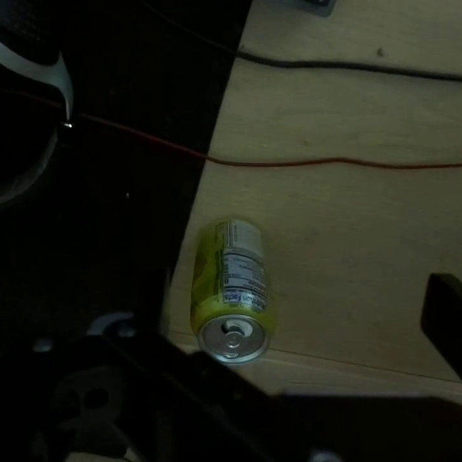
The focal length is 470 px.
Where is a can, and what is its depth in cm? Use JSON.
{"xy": [231, 282], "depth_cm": 35.5}
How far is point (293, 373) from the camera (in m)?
0.531
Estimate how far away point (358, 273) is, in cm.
46.4
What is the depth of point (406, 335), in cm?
51.1
